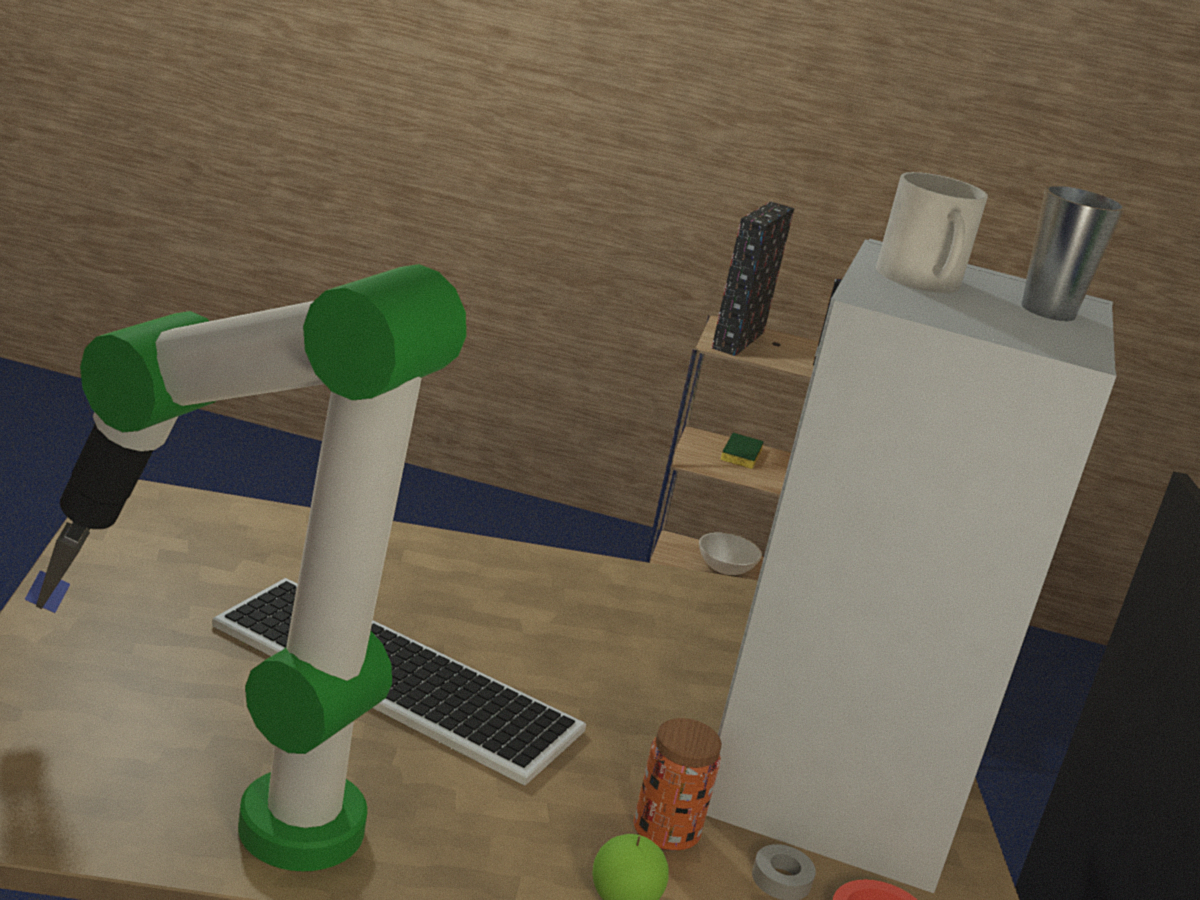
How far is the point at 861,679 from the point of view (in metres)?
1.50

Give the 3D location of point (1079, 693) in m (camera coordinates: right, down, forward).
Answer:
(1.209, 0.614, 3.803)

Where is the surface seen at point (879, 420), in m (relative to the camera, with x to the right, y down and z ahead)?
(0.259, -0.027, 1.398)

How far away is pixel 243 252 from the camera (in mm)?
4137

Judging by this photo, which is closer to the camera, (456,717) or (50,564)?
(50,564)

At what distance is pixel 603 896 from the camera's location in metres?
1.44

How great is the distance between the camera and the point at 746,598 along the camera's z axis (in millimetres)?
2054

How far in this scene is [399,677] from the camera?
170.8 cm

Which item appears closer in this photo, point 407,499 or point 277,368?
point 277,368

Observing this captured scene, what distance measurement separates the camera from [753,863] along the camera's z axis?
61.15 inches

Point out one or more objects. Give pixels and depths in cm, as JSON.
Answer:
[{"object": "cup", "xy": [1068, 250], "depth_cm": 140.9}, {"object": "mug", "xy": [931, 232], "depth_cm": 142.9}]

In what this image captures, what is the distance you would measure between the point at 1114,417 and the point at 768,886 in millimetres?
2624

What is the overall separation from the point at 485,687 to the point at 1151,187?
8.279ft

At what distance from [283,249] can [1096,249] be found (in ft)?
9.94

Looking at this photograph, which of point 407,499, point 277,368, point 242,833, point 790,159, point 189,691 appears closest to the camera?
point 277,368

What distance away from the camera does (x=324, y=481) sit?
1.28 metres

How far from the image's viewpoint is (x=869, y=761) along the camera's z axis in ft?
5.02

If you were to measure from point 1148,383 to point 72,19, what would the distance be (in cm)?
293.6
